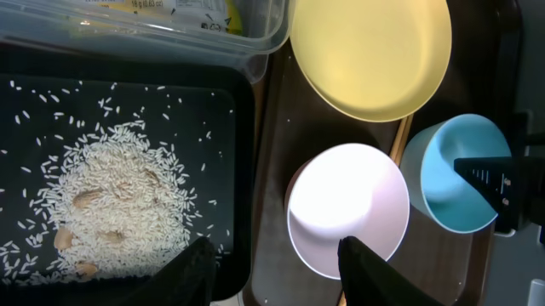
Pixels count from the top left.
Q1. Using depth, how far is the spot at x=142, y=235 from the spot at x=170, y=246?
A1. 26 millimeters

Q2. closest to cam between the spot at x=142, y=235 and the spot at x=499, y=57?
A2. the spot at x=142, y=235

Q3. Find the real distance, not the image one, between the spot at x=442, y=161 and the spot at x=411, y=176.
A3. 58 millimeters

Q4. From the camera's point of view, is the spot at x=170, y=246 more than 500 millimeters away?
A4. no

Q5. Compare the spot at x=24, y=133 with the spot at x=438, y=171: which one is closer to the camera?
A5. the spot at x=24, y=133

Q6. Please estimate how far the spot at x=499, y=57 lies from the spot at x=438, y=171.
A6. 167 millimeters

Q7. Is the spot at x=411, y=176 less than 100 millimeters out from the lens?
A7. no

